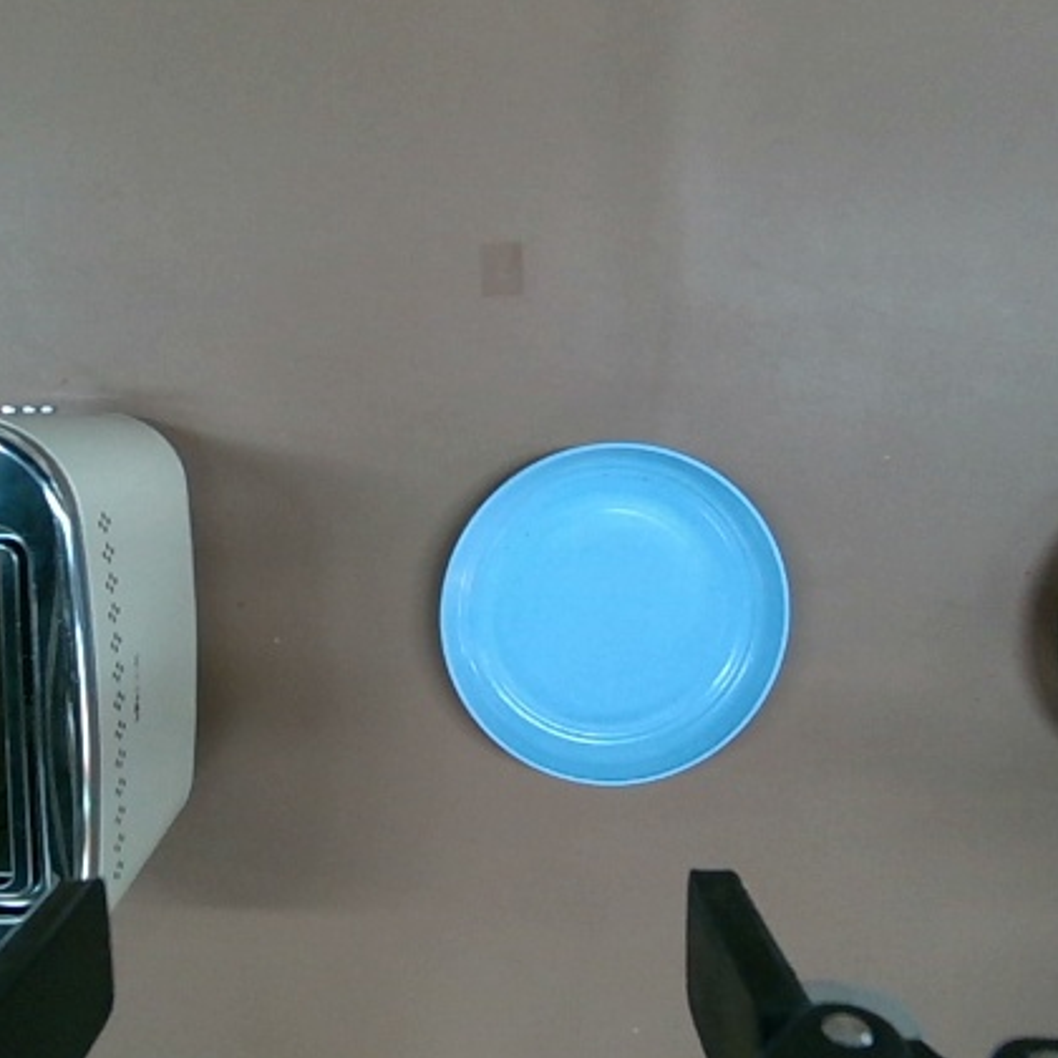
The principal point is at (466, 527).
What translation vector, in centimeters, points from the camera to the toaster? Axes: x right, y down, z forward.
=> (-17.8, 0.3, 38.3)
